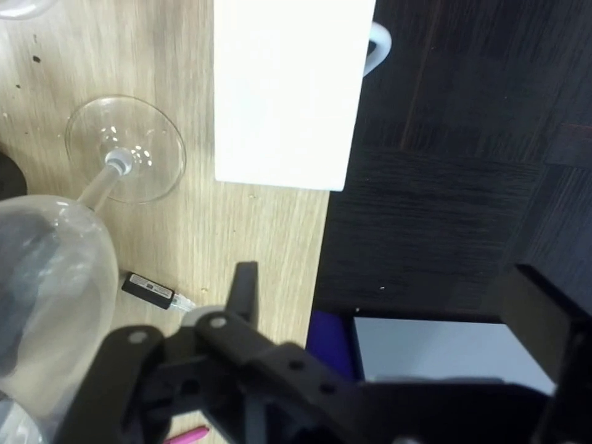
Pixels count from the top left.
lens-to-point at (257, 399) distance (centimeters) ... 9
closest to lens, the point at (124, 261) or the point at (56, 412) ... point at (56, 412)
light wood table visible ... true
